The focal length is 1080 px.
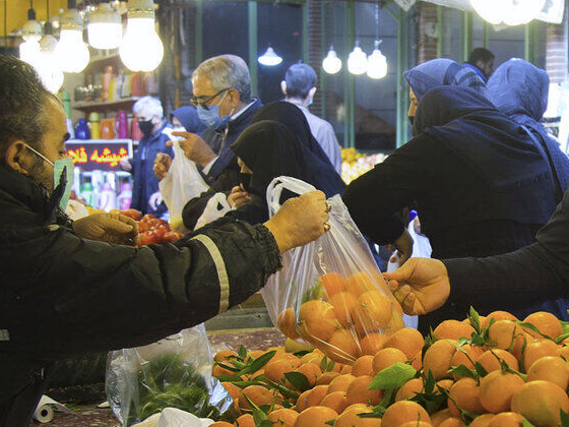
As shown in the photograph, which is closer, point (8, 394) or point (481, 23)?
point (8, 394)

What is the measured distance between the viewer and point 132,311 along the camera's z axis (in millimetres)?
2043

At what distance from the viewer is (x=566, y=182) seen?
4.39m

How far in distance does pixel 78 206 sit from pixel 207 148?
6.66 ft

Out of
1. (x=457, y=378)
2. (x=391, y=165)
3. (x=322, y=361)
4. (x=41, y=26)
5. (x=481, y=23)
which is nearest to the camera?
(x=457, y=378)

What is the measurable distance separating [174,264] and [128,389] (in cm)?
83

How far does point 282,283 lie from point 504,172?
61.8 inches

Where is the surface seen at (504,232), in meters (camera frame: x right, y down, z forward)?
(0.85, 0.07, 4.16)

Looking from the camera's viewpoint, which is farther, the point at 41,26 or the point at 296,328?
the point at 41,26

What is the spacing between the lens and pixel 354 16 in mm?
21429

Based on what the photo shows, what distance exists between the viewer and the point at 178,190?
6042 millimetres

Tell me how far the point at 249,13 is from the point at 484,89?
56.0ft

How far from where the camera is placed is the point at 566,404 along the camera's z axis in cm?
161

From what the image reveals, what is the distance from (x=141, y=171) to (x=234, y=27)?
501 inches

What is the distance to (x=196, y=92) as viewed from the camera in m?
6.27

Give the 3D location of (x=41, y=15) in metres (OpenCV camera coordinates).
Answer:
(-2.24, -1.81, 10.28)

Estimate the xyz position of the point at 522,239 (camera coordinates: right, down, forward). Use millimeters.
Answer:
(932, 101, 4200)

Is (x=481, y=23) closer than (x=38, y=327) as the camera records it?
No

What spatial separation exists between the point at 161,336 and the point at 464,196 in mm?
2250

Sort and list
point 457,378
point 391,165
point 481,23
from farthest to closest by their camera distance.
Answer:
point 481,23, point 391,165, point 457,378

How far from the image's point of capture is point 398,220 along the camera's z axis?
14.1 feet

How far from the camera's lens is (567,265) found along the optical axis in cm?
295

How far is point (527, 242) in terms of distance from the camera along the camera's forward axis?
4206mm
